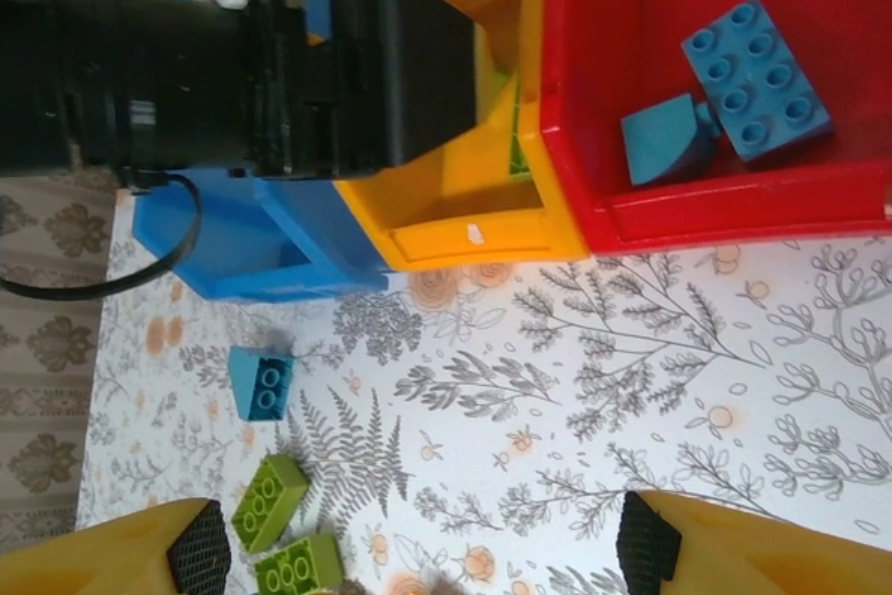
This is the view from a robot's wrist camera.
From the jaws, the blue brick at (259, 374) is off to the left as seen in the photo.
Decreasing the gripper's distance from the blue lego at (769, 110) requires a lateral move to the right.
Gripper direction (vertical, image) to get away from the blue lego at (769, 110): down.
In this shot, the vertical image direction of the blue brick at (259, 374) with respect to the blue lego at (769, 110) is down.
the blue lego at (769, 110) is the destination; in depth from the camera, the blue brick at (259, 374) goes closer
